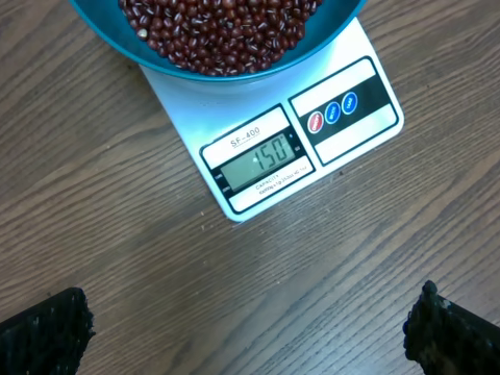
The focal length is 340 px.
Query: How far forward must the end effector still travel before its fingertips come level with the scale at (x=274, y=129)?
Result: The scale at (x=274, y=129) is 7 in ahead.
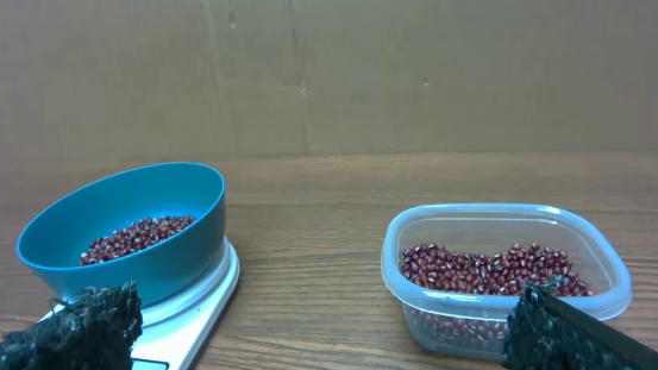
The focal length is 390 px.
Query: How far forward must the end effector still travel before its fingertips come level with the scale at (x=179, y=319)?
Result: The scale at (x=179, y=319) is 6 in ahead.
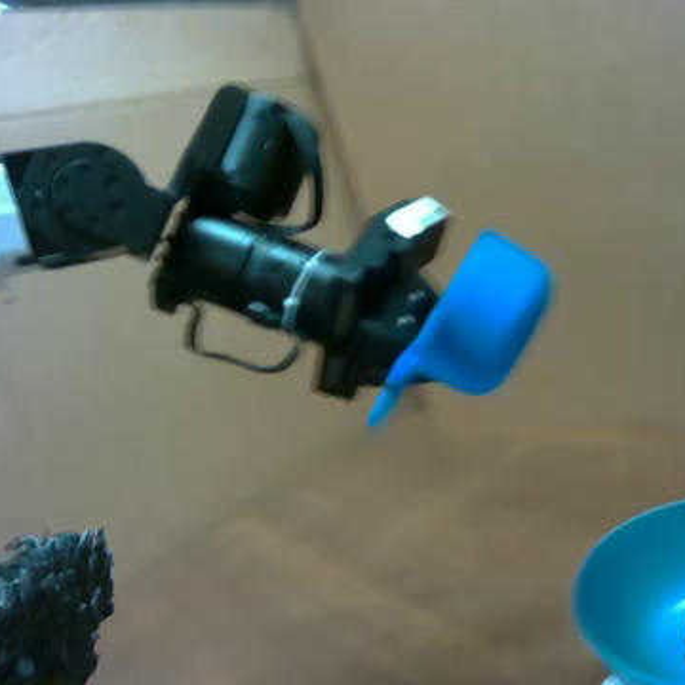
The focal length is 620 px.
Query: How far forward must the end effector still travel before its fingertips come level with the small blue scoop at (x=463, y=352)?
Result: The small blue scoop at (x=463, y=352) is 8 in ahead.
